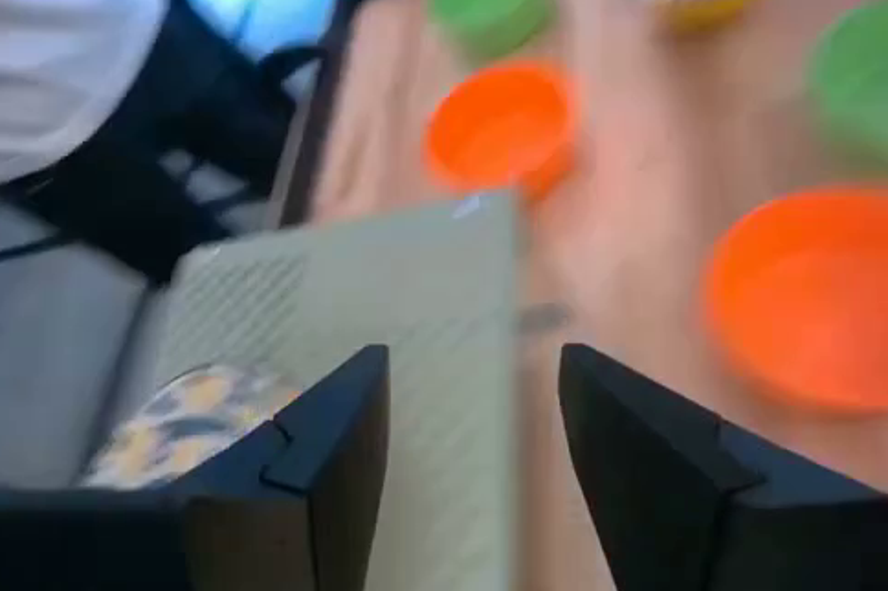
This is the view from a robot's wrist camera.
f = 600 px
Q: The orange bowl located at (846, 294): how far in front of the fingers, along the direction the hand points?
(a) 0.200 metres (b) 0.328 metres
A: (a) 0.200 metres
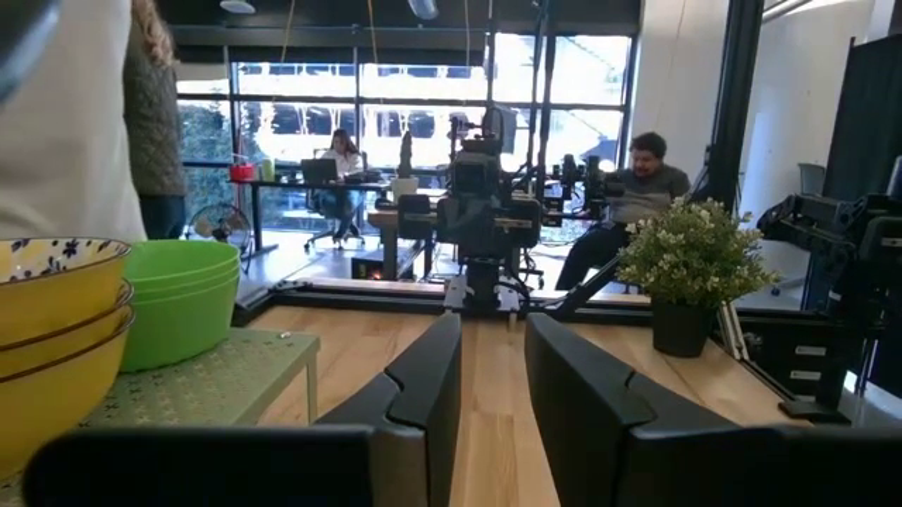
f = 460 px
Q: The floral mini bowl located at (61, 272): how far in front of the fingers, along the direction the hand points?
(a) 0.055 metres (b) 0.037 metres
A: (a) 0.055 metres
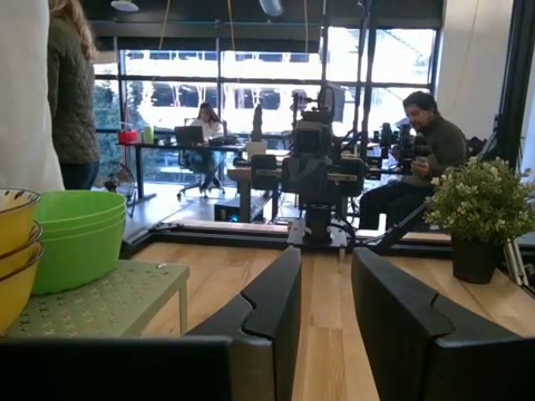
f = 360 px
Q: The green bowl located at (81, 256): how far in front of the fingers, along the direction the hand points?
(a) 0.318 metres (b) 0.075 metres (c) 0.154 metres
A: (c) 0.154 metres
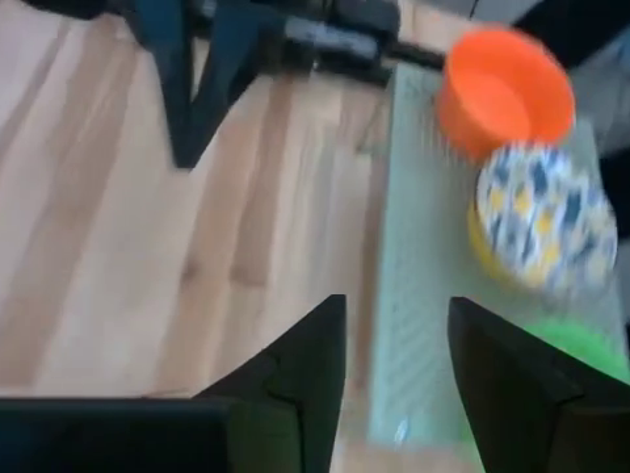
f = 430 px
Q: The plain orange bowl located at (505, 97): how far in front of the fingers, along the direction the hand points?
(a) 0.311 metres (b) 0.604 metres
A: (a) 0.311 metres
